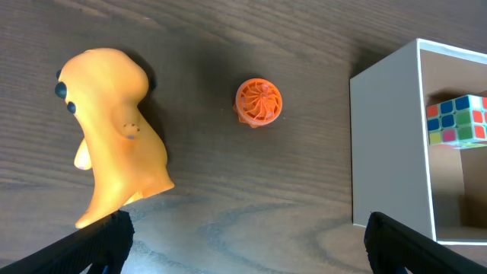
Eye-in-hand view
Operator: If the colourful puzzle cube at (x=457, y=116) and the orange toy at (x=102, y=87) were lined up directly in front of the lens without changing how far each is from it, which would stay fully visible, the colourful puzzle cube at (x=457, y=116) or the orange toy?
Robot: The orange toy.
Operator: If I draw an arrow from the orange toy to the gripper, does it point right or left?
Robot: Right.
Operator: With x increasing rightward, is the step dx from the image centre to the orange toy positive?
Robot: No.
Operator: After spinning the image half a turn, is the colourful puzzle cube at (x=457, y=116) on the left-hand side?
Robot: Yes.
